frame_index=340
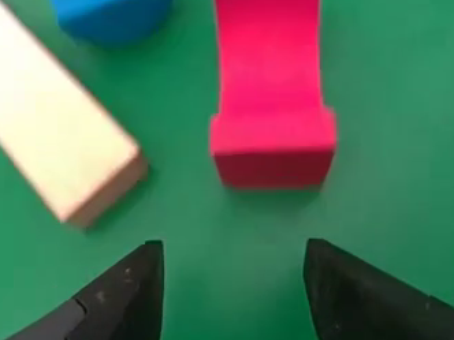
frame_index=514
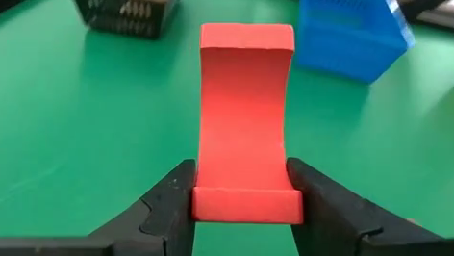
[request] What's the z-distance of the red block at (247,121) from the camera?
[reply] 10.7 cm or so.
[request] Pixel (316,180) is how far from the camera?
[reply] About 8.7 cm from the camera.
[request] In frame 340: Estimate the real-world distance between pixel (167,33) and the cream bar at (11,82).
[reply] I'd say 5.6 cm.
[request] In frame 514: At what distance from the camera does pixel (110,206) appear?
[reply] Somewhere near 20.1 cm.
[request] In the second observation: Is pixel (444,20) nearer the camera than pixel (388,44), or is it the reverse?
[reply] I'd say pixel (388,44).
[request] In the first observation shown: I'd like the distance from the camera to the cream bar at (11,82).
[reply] It's about 13.9 cm away.
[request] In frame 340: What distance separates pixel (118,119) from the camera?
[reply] Pixel (118,119) sits about 14.9 cm away.
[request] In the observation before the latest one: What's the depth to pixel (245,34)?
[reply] It's about 12.7 cm away.
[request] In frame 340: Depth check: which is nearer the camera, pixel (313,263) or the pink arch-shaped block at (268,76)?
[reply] Pixel (313,263) is closer to the camera.
